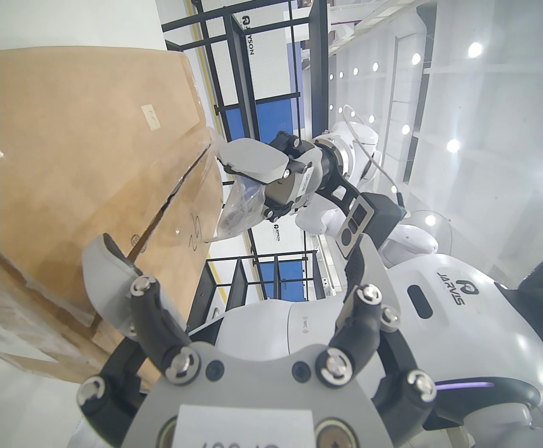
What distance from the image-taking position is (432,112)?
3945 millimetres

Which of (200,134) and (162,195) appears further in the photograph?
(200,134)

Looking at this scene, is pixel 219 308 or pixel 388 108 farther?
pixel 388 108

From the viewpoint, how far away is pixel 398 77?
4319 millimetres

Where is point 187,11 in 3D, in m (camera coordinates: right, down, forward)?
(-0.789, -2.367, 2.045)

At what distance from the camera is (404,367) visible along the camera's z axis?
6.5cm

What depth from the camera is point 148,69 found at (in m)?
0.175

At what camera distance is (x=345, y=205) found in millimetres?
250

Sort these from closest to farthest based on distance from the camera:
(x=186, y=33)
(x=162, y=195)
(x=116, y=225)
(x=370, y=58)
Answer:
(x=116, y=225) → (x=162, y=195) → (x=186, y=33) → (x=370, y=58)

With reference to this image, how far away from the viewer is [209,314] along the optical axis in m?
1.859

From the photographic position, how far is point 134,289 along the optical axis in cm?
7.4

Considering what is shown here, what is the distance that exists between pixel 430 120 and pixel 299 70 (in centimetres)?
352.5

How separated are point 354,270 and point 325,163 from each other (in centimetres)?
16.8

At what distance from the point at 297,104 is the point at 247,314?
277.9cm

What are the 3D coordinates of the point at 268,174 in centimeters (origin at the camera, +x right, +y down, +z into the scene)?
(0.7, -4.2, 16.0)

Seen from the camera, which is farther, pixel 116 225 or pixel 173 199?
pixel 173 199

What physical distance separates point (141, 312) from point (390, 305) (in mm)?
95

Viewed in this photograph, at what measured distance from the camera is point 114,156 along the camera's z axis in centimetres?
13.7

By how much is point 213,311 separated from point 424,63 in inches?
229.91

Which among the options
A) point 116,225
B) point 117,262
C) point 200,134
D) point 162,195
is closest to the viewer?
point 117,262

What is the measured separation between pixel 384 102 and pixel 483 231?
3.486m

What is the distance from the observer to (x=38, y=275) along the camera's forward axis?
0.082 meters

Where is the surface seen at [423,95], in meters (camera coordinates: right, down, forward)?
(3.406, -2.752, 3.958)
